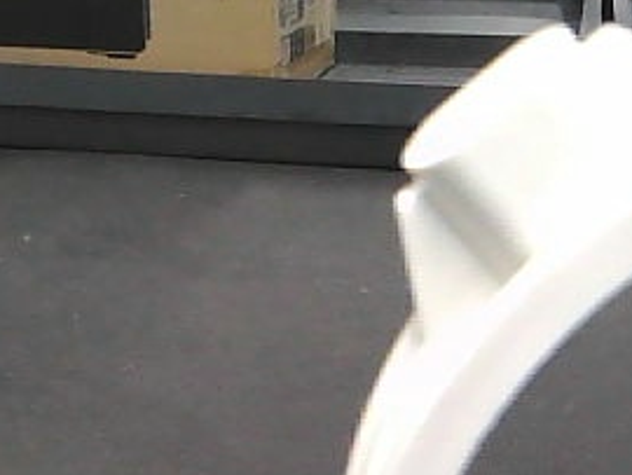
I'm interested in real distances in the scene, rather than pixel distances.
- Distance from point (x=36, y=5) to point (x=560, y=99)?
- 37.3 in
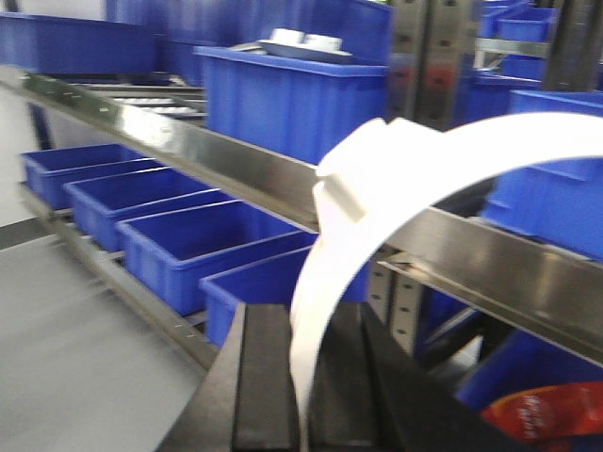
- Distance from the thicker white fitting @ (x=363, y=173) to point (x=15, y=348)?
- 78.7 in
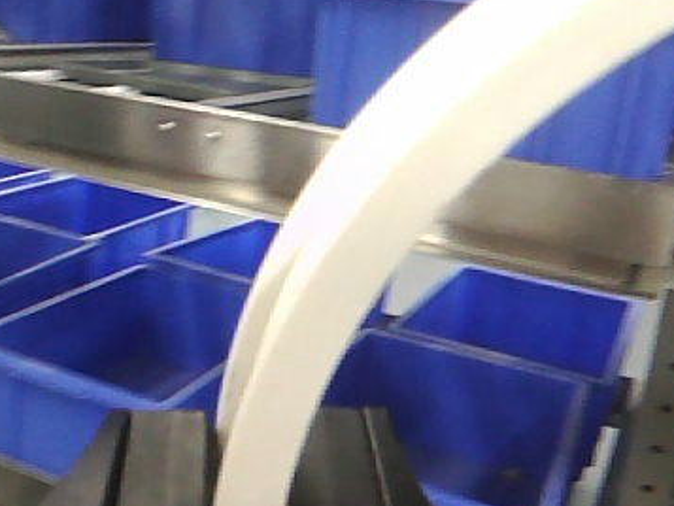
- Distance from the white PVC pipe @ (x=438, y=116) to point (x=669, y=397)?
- 34.3 in
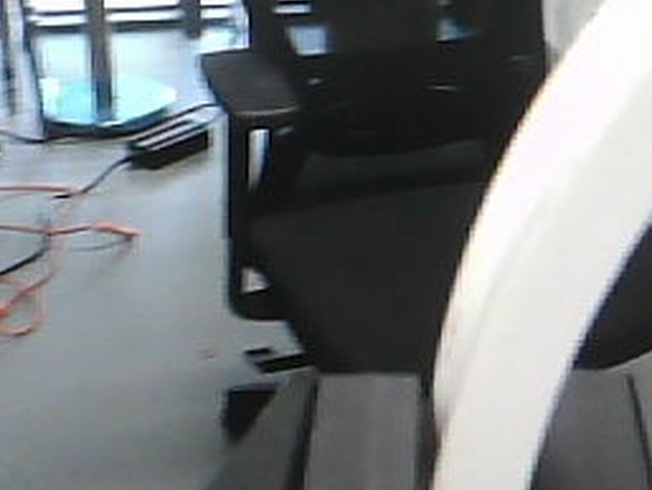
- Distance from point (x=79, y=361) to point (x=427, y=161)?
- 26.4 in
